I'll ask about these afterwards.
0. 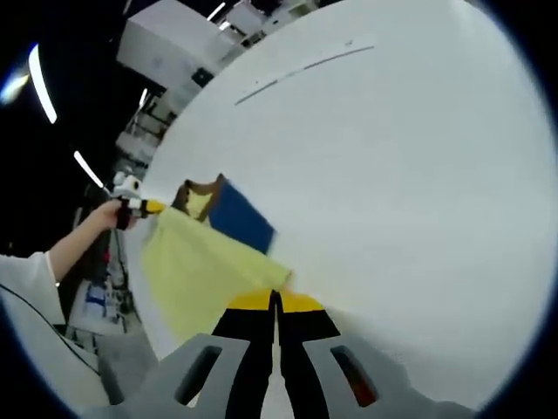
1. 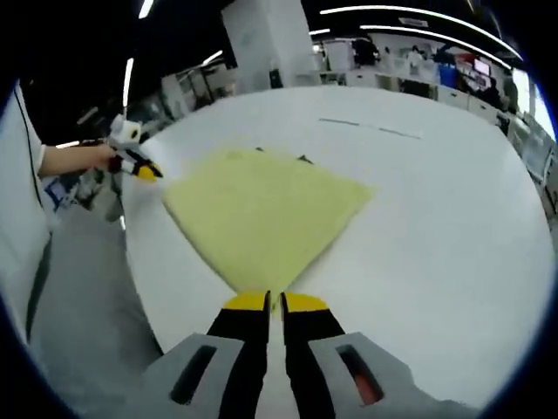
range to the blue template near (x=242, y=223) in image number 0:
17.3 cm.
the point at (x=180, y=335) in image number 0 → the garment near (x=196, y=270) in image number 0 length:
10.1 cm.
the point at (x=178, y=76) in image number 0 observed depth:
207.8 cm.
